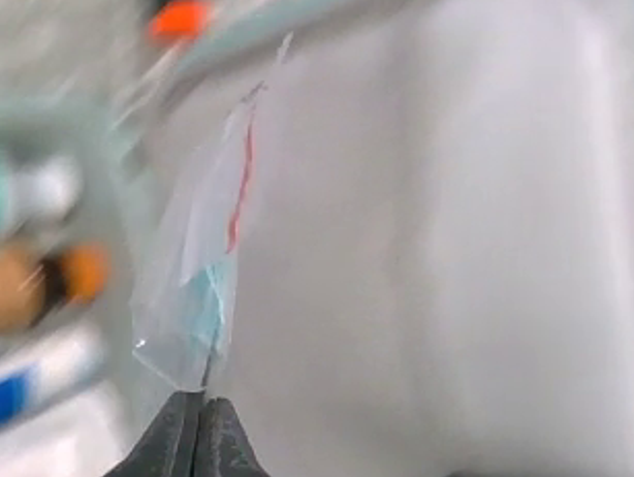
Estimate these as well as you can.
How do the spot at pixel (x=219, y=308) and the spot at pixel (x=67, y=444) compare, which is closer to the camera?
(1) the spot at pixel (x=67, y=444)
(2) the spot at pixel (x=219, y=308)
2
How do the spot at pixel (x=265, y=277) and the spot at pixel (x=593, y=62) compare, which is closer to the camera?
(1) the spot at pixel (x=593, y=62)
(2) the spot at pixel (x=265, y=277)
1
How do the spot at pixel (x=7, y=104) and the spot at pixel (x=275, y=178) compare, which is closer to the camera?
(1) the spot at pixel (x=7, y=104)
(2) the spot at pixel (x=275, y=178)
2
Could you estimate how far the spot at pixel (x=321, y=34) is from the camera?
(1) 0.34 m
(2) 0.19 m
1
